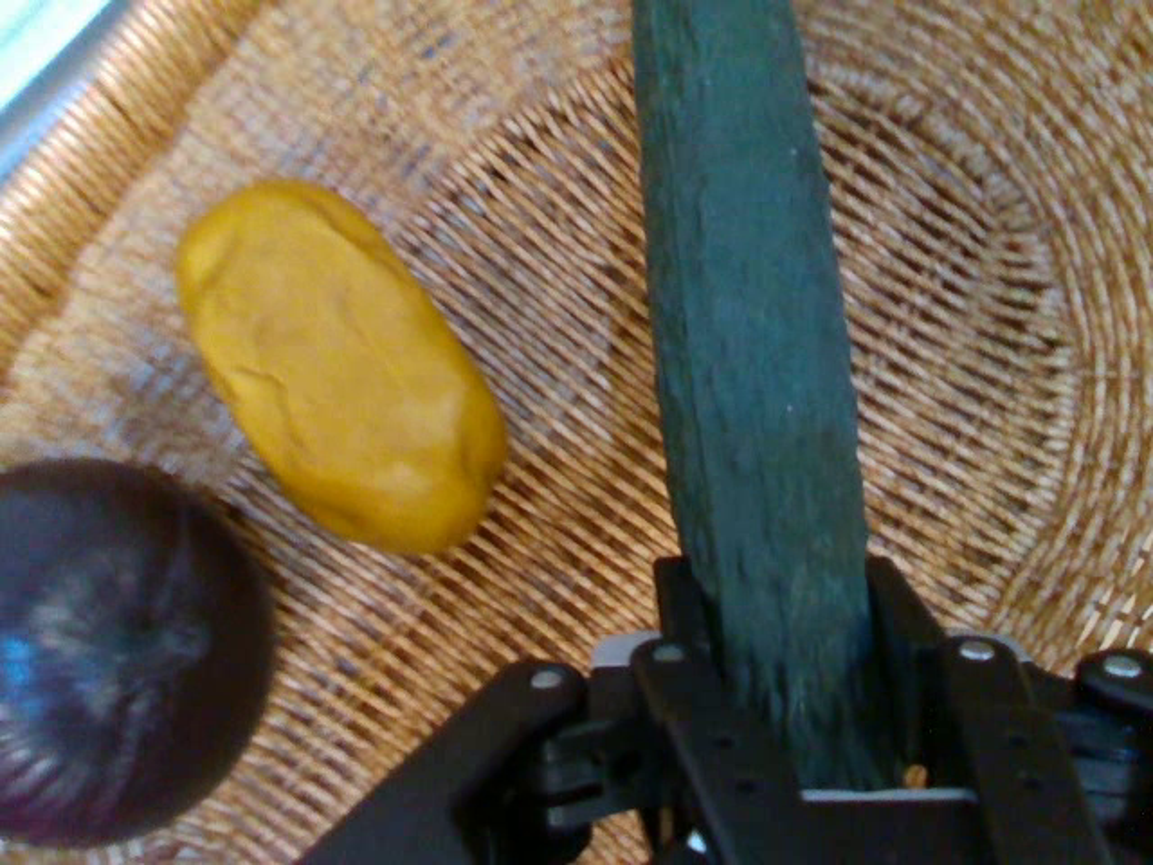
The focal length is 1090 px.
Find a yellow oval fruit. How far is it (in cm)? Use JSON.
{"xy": [339, 390], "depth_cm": 22.7}
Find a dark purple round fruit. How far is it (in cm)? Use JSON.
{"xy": [118, 647], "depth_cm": 21.4}
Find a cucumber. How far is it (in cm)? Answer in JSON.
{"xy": [746, 343], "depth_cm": 16.1}
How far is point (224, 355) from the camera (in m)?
0.231
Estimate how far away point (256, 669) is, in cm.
23.9
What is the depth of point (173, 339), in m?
0.276
